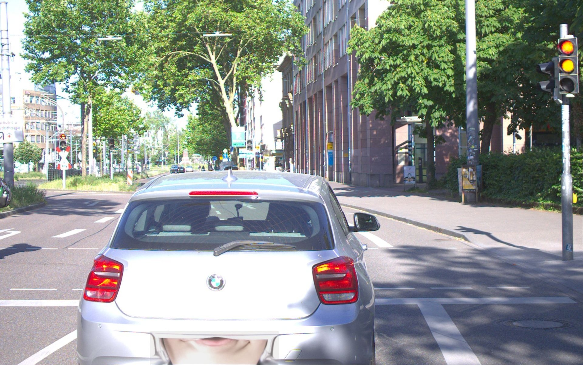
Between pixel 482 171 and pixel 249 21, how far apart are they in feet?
150

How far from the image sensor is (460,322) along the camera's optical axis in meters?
9.85

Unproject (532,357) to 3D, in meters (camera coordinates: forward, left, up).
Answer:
(8.03, -1.88, -1.37)

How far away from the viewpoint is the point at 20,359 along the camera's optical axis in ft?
25.4

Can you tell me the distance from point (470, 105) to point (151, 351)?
3400 cm

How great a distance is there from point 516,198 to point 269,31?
47207mm

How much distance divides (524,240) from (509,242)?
53cm

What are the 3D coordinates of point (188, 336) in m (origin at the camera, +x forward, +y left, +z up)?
(5.54, 0.54, -0.83)

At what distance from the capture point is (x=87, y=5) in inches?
2313

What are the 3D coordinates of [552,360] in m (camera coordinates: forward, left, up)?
(7.90, -1.99, -1.37)

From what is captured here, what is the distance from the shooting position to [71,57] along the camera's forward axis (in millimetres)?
61333

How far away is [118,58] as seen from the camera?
60.5 metres

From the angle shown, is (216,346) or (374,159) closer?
(216,346)

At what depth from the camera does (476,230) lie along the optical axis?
21.9 metres

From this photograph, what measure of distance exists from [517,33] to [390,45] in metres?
4.52

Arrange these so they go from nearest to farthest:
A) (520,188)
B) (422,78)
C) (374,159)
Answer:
(520,188) < (422,78) < (374,159)

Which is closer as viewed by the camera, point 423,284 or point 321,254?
point 321,254

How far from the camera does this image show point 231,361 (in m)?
5.63

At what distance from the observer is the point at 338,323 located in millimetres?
5650

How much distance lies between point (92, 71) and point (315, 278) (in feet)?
201

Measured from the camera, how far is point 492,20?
120ft

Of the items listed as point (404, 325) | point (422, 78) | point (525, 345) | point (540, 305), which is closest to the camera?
point (525, 345)
